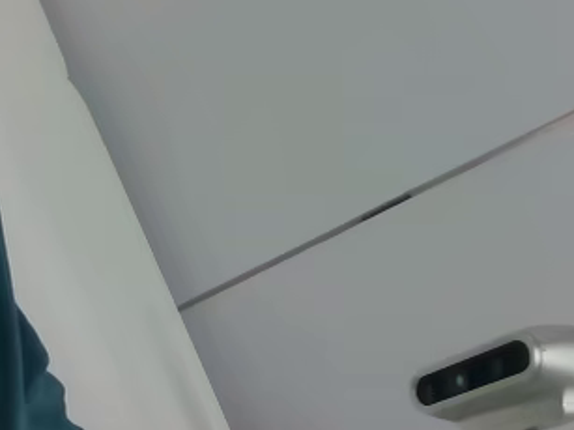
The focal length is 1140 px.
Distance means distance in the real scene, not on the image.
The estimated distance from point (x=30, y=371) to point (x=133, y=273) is 0.33 metres.
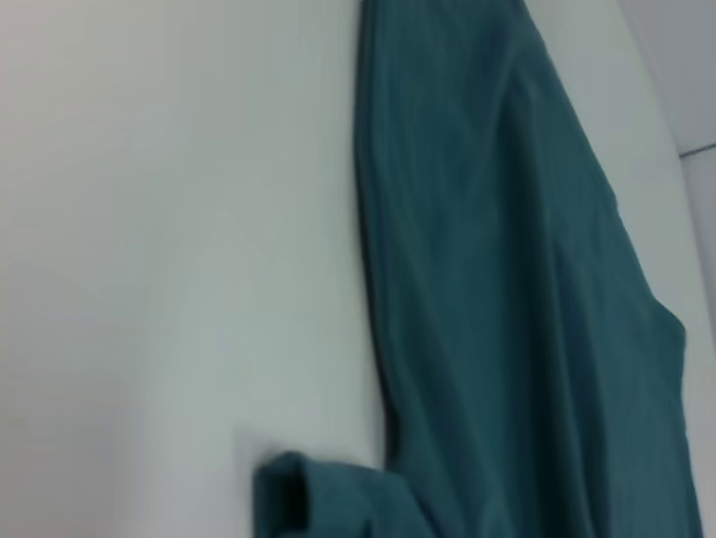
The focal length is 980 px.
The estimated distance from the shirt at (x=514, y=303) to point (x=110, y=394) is 0.28 metres.
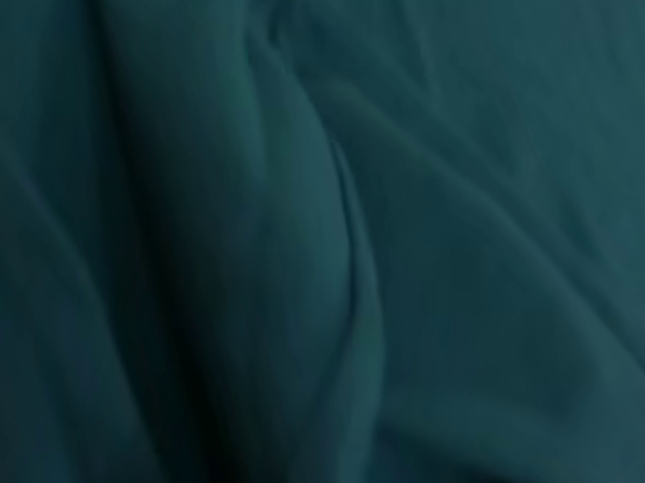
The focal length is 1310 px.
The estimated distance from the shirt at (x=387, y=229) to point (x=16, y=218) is 0.11 metres.
